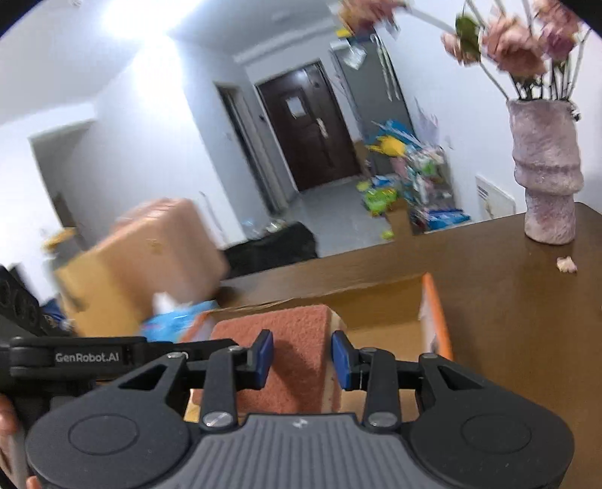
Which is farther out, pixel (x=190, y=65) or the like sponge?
pixel (x=190, y=65)
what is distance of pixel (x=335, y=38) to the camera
approximately 319.3cm
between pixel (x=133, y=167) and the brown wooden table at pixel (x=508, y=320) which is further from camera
pixel (x=133, y=167)
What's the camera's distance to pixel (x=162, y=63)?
approximately 199.9cm
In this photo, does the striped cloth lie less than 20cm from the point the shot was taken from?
I can't tell, because I don't see any striped cloth.
